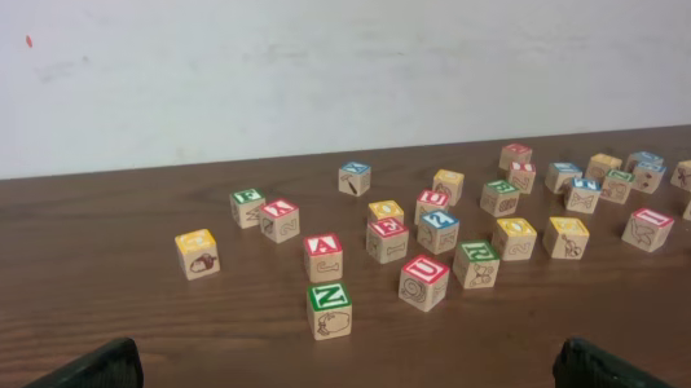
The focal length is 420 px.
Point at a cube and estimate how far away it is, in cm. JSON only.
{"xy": [423, 277], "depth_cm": 33.6}
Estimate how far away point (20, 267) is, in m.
0.39
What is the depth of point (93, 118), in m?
0.53
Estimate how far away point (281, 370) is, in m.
0.29
